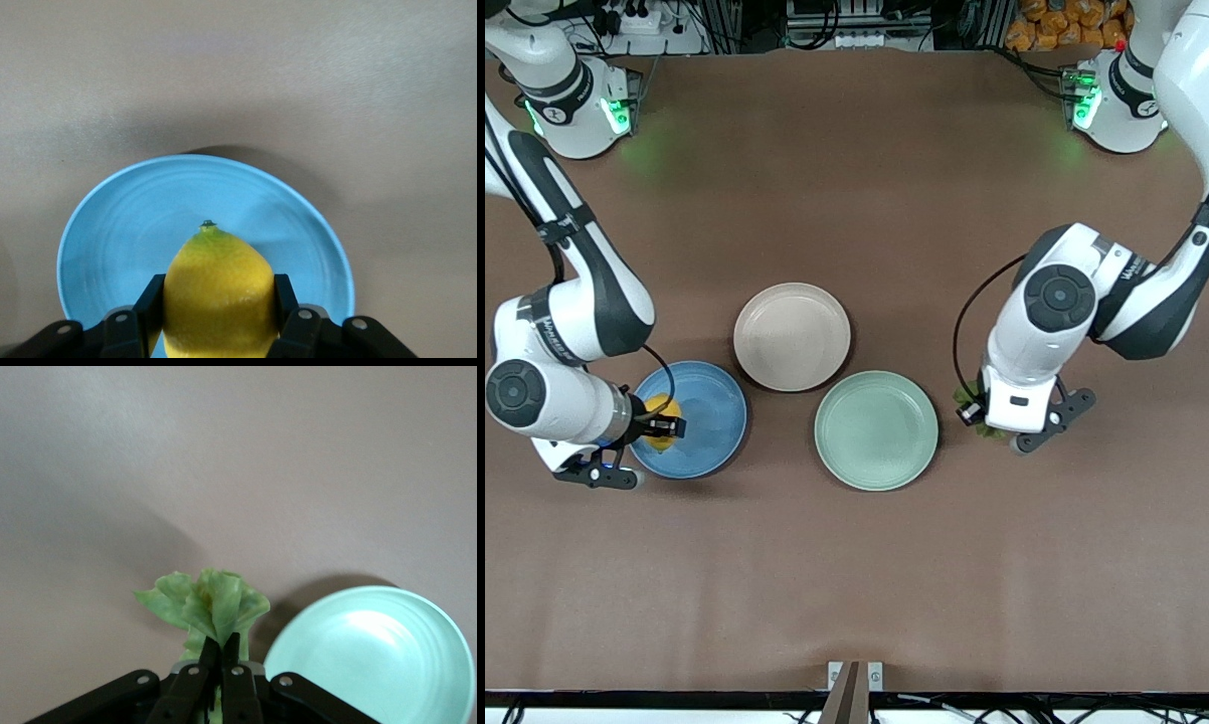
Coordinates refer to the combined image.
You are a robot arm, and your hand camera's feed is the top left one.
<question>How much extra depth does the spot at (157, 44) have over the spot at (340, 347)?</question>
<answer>7.6 centimeters.</answer>
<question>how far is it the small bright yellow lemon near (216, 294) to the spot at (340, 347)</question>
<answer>5.3 centimeters.</answer>
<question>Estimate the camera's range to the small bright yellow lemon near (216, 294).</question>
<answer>12.7 centimeters.</answer>
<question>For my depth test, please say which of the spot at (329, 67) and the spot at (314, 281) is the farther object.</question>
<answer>The spot at (314, 281).</answer>
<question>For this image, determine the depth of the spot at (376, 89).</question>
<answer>17.1 centimeters.</answer>
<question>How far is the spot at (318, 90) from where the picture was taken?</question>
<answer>17.4 centimeters.</answer>
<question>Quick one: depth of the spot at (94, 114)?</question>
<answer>19.3 centimeters.</answer>
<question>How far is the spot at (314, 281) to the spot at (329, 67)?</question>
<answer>13.8 centimeters.</answer>
